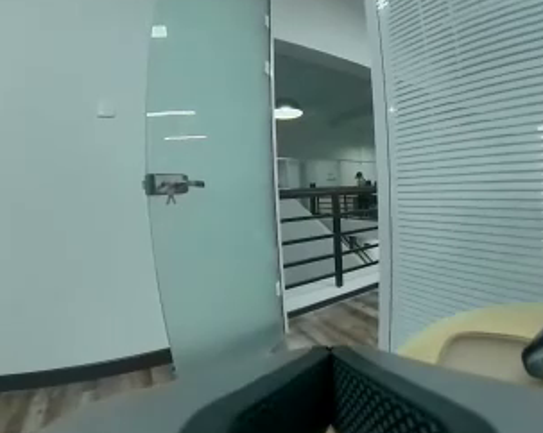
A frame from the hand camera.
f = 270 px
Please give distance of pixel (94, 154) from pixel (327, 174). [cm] Around 190.8 centimetres, point to point.
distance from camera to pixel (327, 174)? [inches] Approximately 99.5 inches.
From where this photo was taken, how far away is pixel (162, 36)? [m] Pixel (162, 36) sits about 0.860 metres away.
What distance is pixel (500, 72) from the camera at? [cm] Roughly 47.3 centimetres.
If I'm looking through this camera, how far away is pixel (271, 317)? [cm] Looks like 162.2 centimetres.
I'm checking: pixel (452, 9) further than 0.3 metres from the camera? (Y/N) Y
